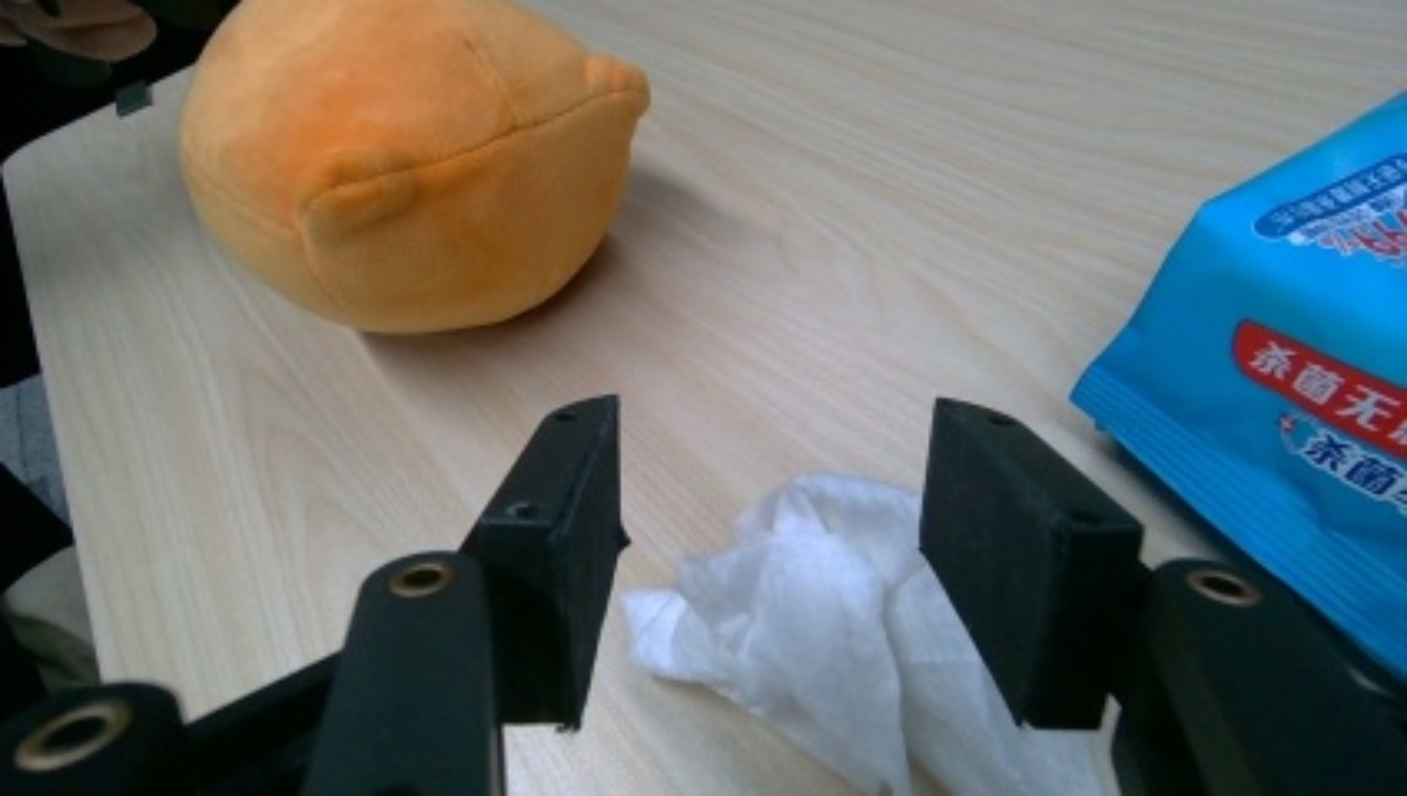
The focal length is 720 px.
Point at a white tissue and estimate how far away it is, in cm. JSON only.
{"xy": [804, 621], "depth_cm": 13.2}
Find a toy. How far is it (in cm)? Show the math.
Position in the image: (406, 134)
Edge pixels: (184, 165), (625, 165)
Size in pixels = 625 − 184 = 441 px
True size ≈ 12.1 cm
Depth = focal length × true size / size in pixels = 720 × 12.1 / 441 = 19.8 cm
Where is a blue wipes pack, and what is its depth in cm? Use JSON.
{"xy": [1242, 386], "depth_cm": 13.8}
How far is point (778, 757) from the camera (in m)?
0.15
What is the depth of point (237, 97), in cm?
18.6
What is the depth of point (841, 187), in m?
0.27
